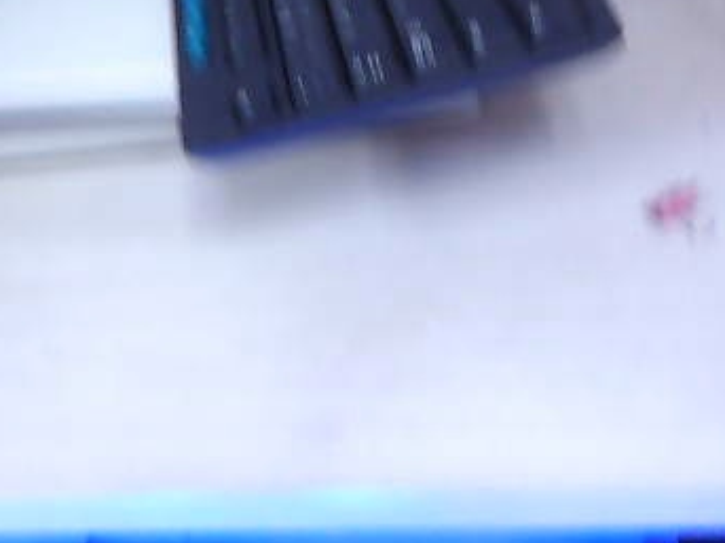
Prompt: How far off is the spot at (30, 398) from whoever took this picture, in metres? Number only.
Response: 0.337

Prompt: When you look at this picture and think about how far things are from the camera, which would you say is nearer, the spot at (354, 415) or the spot at (544, 203)?
Response: spot at (354, 415)

Prompt: depth of the spot at (178, 229)
[metres] Number only.
Response: 0.381

Prompt: What's the distance from my viewpoint to the spot at (635, 26), in metres? Number only.
Response: 0.416

Prompt: How far is the spot at (77, 459) from where the picture was taken, in metres? Number only.
Response: 0.316

Prompt: What's the camera depth reading for the spot at (199, 286), in metres? Number only.
Response: 0.358

